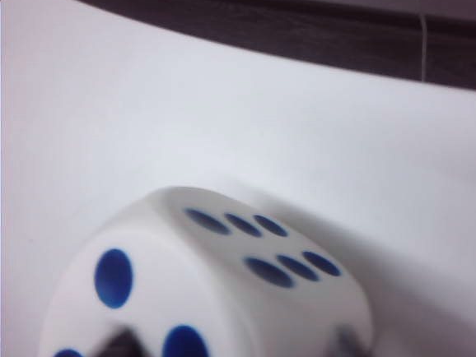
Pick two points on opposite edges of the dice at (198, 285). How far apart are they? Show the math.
Physical span ≈ 10.9 cm
Endpoints: (59, 285), (359, 285)
Span in the image = 359 - 59 = 300 px
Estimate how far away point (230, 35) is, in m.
1.086
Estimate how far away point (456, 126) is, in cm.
15.0
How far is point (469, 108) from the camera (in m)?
0.148
